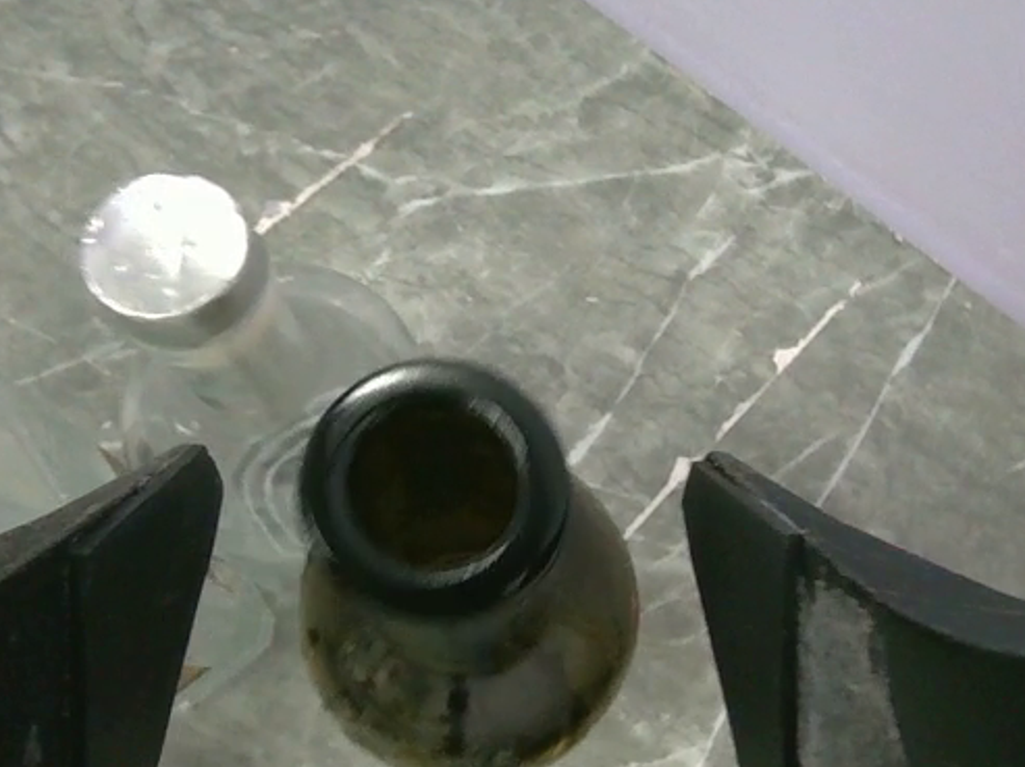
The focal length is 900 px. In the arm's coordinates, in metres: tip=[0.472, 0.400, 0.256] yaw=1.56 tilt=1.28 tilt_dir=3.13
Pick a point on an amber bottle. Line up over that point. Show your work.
Amber bottle: pixel (485, 653)
Where the gripper would land: (471, 638)
Error right in the picture ≈ 0.006 m
Error up in the picture ≈ -0.028 m
Picture right, in the arm's axes = (cos(yaw), sin(yaw)) = (cos(1.56), sin(1.56)) = (0.011, 1.000)
Picture up, in the arm's axes = (-sin(yaw), cos(yaw)) = (-1.000, 0.011)
Move = error right × picture right + error up × picture up = 0.006 × (0.011, 1.000) + (-0.028) × (-1.000, 0.011) = (0.028, 0.006) m
Target = tip + move = (0.472, 0.400) + (0.028, 0.006) = (0.500, 0.406) m
Length of the move = √(0.028² + 0.006²) = 0.029 m
Lined up to begin with (within 0.02 m)? 0.029 ≥ 0.02, so no
